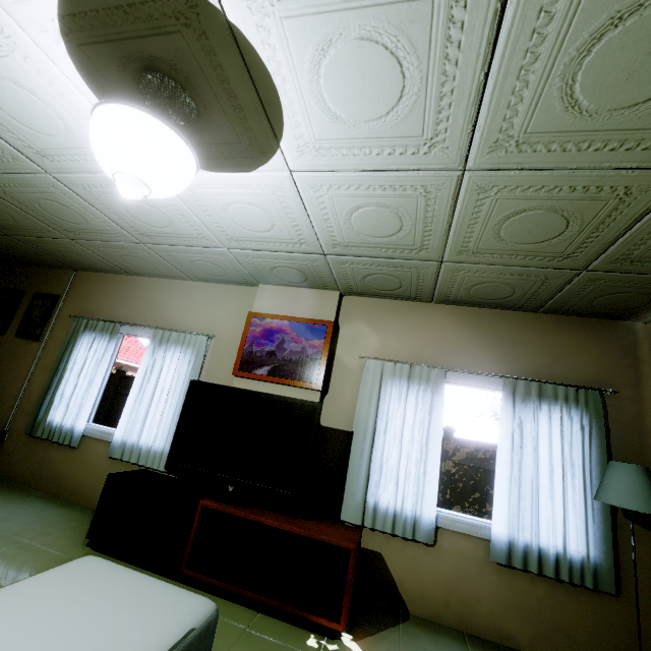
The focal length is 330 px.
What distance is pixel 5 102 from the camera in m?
1.89

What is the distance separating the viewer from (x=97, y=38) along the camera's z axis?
4.69 ft

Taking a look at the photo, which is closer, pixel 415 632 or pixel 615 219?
pixel 615 219

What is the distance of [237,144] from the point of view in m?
1.87

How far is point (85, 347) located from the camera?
4246 millimetres

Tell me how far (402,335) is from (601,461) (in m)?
1.97

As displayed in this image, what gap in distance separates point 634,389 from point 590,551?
1419 mm

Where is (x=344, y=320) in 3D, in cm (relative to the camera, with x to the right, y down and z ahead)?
(21, -5, 366)

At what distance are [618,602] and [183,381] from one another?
14.3ft

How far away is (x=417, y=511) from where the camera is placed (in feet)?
9.54

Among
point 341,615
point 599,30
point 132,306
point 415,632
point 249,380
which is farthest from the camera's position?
point 132,306

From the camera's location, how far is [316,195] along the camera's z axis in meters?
2.17

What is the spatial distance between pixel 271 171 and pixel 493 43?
50.5 inches

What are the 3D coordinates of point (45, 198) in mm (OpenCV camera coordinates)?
(-2497, -1128, 2900)

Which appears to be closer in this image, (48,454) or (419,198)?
(419,198)

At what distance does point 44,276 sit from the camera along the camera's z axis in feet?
16.1

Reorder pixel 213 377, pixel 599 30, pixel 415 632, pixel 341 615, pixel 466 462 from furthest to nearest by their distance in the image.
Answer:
pixel 466 462, pixel 213 377, pixel 415 632, pixel 341 615, pixel 599 30

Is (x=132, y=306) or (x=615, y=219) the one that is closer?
(x=615, y=219)

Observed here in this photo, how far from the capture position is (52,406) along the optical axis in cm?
409

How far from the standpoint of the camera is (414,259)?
2.72m

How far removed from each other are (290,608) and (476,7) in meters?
3.35

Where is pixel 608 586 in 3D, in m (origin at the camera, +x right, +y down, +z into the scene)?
(2.16, 1.99, 2.48)

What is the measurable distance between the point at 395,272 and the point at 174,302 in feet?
9.51
